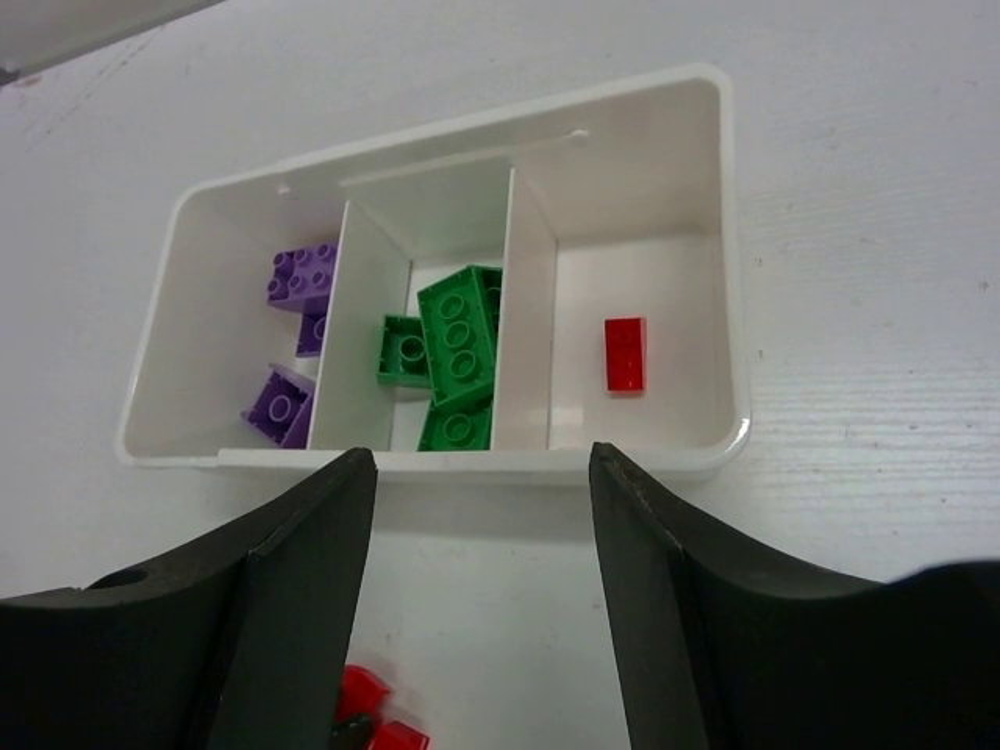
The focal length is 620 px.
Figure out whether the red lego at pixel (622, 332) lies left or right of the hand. Right for the red lego at pixel (622, 332).
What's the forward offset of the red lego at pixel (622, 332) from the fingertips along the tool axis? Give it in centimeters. About 11 centimeters, forward only.
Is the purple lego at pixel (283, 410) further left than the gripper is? Yep.
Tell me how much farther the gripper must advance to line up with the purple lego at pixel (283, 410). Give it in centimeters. 11 centimeters.
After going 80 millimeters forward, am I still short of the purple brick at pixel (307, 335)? Yep.
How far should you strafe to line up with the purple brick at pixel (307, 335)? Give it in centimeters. Approximately 10 centimeters to the left.
